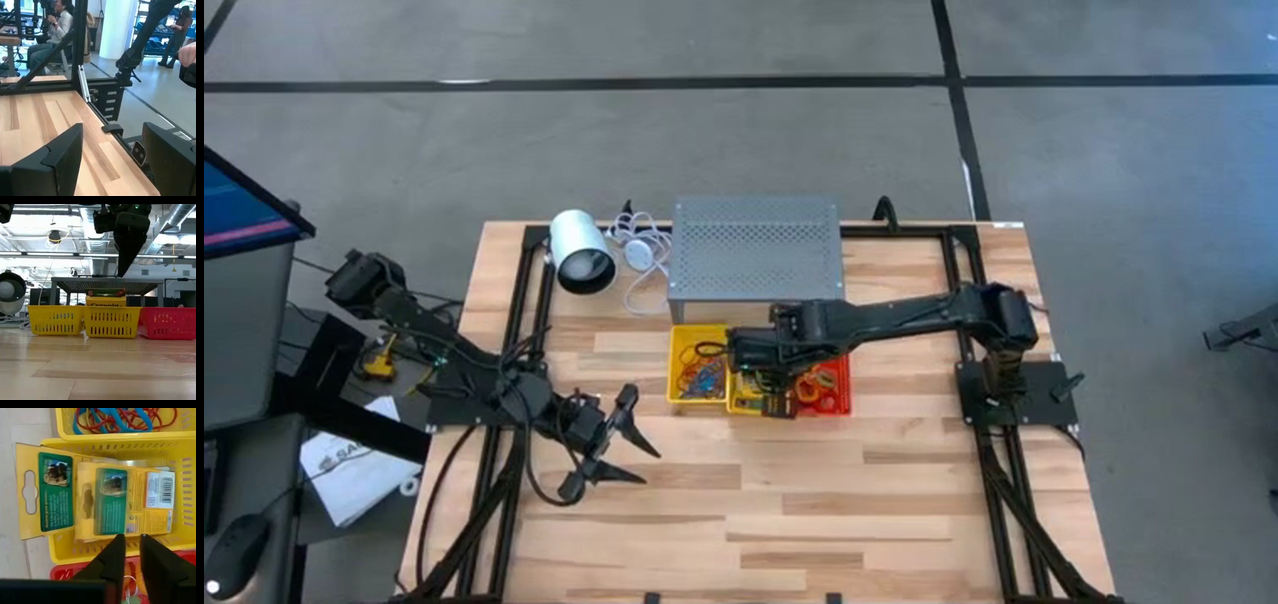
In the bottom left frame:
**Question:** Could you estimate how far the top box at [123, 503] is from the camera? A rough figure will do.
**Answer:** It's roughly 7 inches from the lens.

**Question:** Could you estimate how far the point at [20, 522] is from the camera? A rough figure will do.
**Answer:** It's roughly 6 inches from the lens.

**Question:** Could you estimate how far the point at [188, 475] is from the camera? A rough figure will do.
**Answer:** It's roughly 8 inches from the lens.

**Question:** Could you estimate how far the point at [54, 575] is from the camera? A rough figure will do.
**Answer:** It's roughly 7 inches from the lens.

